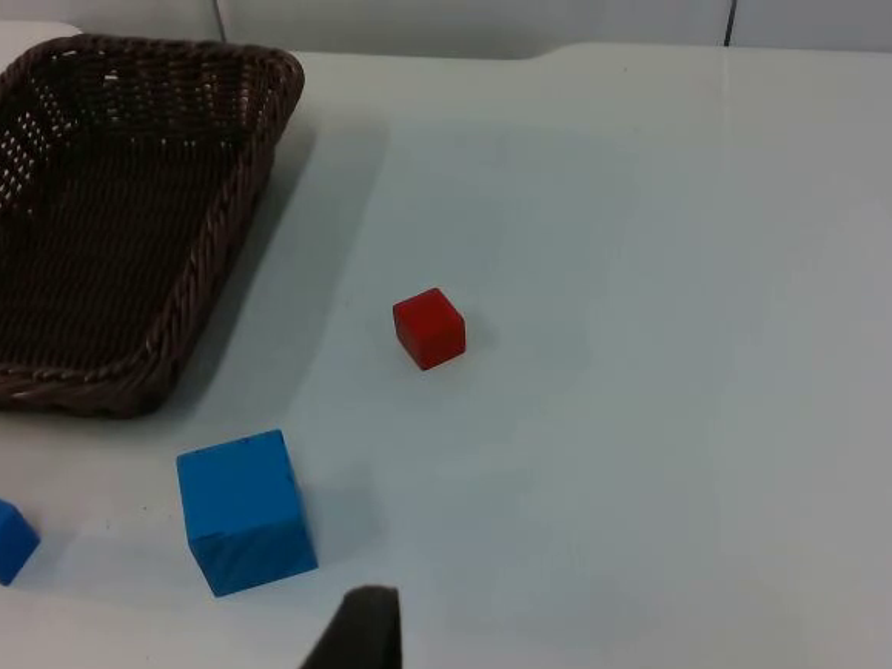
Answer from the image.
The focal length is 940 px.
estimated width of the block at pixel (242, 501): 49 mm
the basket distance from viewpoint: 648 mm
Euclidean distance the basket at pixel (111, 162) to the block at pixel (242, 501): 346 mm
